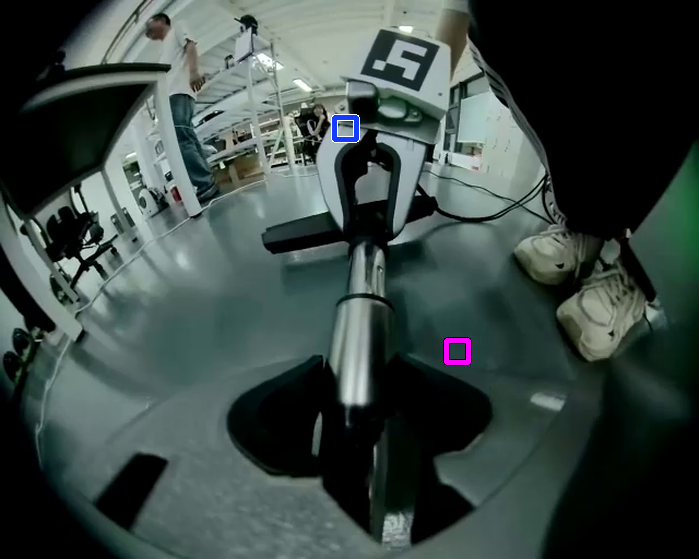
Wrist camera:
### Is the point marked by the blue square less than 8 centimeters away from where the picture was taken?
nope

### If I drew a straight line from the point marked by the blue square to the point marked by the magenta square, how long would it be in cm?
approximately 25.1 centimeters

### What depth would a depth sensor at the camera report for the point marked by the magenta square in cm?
approximately 13.2 centimeters

